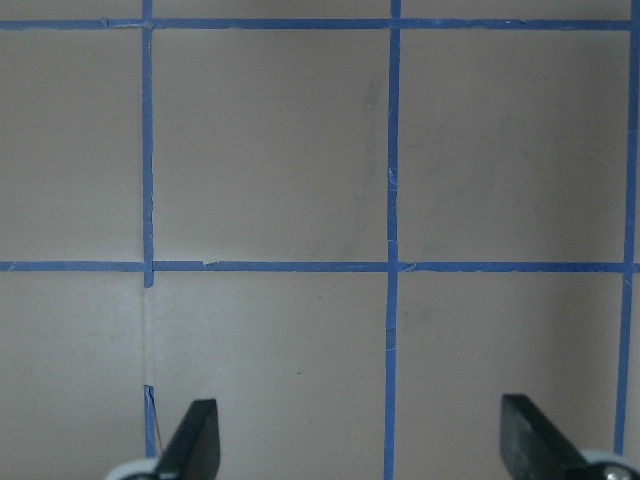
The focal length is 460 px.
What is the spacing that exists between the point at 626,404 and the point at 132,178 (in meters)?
0.557

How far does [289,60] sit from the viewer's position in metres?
0.457

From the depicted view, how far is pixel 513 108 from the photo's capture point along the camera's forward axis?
46.0 centimetres

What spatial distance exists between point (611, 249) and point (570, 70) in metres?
0.185

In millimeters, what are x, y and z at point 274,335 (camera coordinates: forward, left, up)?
(472, 53, -101)

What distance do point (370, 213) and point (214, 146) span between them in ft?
0.557

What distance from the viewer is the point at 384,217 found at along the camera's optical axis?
0.466 m

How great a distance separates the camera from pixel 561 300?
1.544 ft

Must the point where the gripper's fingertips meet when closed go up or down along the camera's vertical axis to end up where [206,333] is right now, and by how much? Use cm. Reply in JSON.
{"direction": "down", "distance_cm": 3.9}

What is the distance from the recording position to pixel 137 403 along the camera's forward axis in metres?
0.475

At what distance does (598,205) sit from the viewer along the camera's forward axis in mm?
465

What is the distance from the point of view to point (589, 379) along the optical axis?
0.475 m

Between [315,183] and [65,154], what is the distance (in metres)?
0.252

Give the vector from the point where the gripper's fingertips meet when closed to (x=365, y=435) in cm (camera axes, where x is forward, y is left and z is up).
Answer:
(31.9, -3.0, -14.6)

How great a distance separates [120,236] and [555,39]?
18.75 inches

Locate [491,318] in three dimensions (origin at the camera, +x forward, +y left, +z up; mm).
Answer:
(472, -169, -83)

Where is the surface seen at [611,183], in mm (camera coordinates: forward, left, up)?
(464, -287, 54)

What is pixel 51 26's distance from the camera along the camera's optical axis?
0.455m

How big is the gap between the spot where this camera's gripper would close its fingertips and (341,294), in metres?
0.311

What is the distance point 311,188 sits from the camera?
0.464m

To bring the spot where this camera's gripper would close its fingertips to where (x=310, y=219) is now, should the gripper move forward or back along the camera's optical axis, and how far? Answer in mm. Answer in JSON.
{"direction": "forward", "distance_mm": 306}

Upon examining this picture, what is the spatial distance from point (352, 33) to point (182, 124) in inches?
7.51
